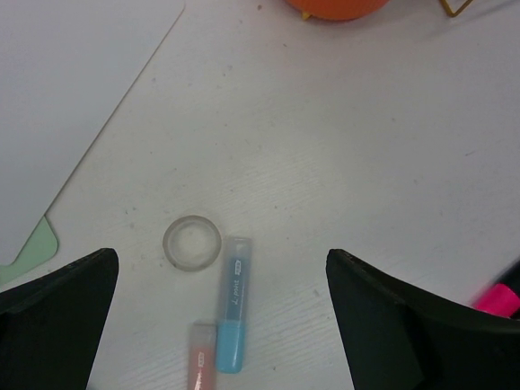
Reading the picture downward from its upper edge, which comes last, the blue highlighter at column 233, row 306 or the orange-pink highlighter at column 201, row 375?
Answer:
the orange-pink highlighter
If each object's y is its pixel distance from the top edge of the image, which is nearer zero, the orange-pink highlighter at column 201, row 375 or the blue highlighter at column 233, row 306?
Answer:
the blue highlighter
